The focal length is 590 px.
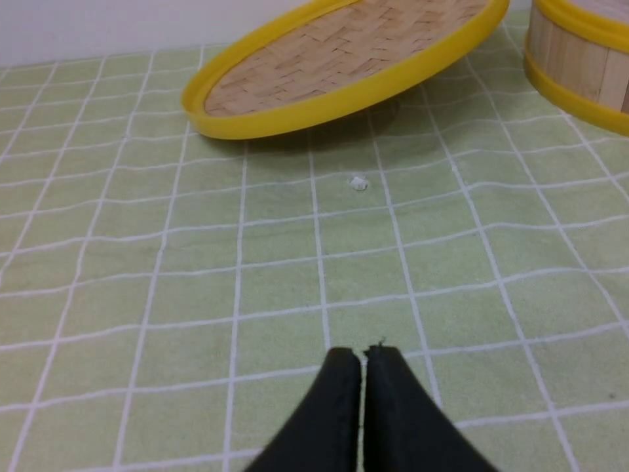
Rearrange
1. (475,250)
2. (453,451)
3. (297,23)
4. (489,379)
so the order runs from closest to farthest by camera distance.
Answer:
(453,451) < (489,379) < (475,250) < (297,23)

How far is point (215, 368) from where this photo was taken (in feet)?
0.97

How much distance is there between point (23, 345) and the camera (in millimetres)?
320

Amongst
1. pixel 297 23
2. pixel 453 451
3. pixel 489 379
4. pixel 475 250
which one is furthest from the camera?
pixel 297 23

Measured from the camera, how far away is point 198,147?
452 mm

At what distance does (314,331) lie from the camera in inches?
11.99

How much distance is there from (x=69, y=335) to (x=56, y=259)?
0.222 ft

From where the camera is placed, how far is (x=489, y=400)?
261 mm

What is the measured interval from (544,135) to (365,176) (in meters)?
0.13

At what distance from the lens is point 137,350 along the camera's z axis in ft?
1.01

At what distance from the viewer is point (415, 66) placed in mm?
353

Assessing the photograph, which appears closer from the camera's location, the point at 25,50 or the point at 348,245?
the point at 348,245

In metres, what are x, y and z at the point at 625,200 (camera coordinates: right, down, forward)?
(0.188, -0.022, 0.350)

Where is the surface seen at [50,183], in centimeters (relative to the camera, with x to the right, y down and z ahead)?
(-18.6, -3.7, 43.3)

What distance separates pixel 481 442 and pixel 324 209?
0.592ft

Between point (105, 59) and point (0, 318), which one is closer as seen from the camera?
point (0, 318)

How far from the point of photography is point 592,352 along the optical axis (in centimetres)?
27.3

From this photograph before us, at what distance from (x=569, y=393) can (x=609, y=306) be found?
6.0 centimetres

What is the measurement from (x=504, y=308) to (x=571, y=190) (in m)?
0.11

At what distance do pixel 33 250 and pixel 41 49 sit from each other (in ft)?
0.97

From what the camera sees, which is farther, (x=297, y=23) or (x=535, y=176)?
(x=297, y=23)

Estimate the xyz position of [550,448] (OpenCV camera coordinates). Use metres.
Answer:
(0.098, 0.088, 0.241)

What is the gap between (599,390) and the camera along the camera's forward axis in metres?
0.26
